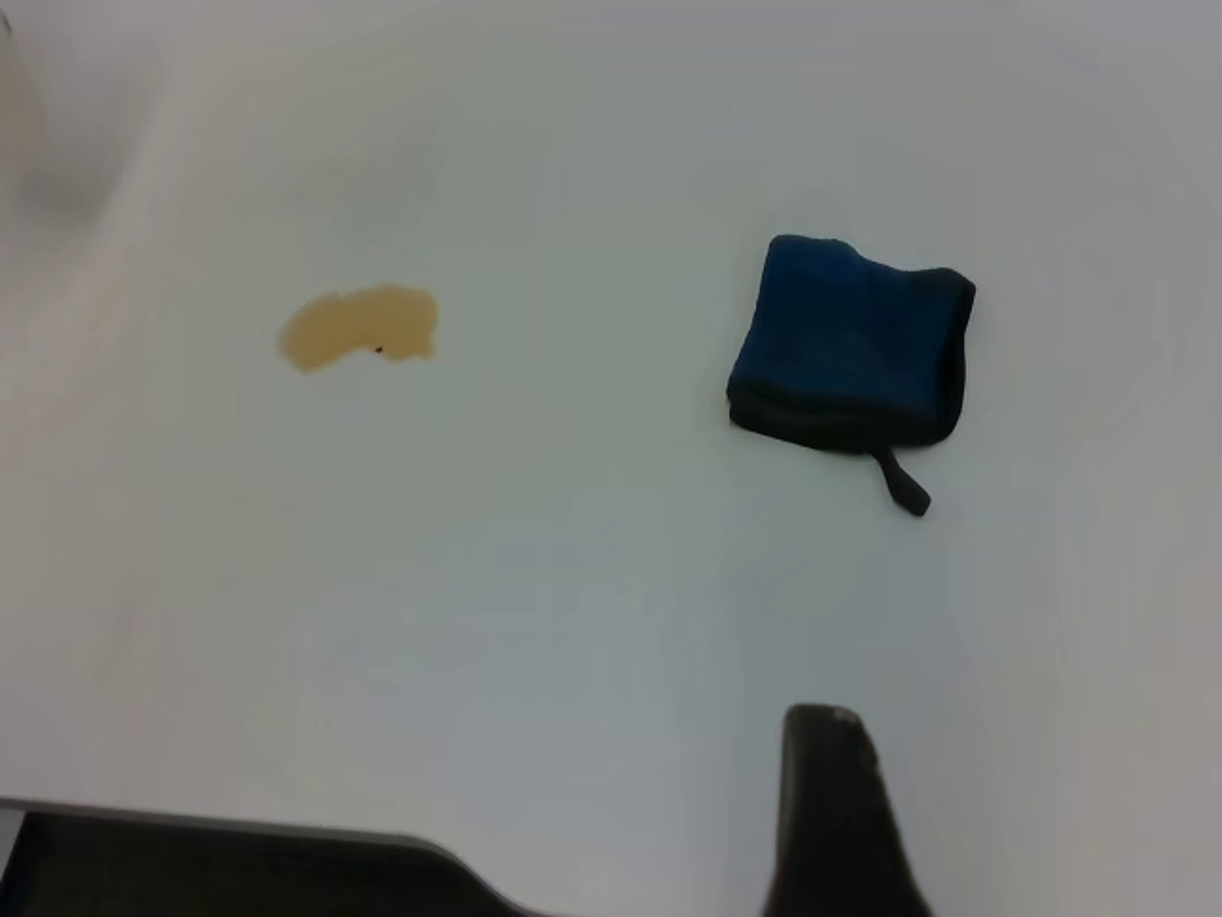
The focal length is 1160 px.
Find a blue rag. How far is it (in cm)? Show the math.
Location: (850, 362)
Edge pixels: (749, 335), (960, 400)
Span in pixels = sqrt((960 - 749)^2 + (400 - 335)^2) = 221 px
True span ≈ 10.2 cm
Depth = focal length * true span / span in pixels = 1160 * 10.2 / 221 = 53.5 cm
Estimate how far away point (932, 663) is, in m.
0.481
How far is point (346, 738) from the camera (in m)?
0.480
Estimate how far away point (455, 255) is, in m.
0.623
